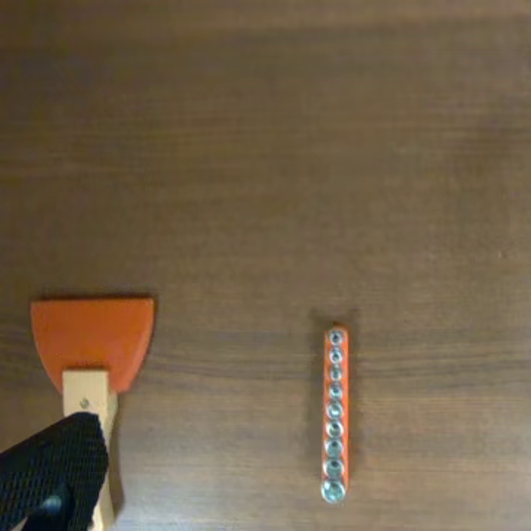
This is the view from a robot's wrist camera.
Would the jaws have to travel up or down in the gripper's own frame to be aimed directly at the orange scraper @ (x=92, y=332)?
down
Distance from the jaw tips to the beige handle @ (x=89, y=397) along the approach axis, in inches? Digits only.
7.9
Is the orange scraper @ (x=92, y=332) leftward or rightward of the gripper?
left
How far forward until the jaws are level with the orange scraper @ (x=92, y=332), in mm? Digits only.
231
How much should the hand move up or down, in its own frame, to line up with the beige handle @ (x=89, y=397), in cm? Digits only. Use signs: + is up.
-16.9
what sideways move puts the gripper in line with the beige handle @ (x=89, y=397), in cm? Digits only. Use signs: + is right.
-18.1
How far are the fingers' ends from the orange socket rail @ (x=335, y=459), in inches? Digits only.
10.1
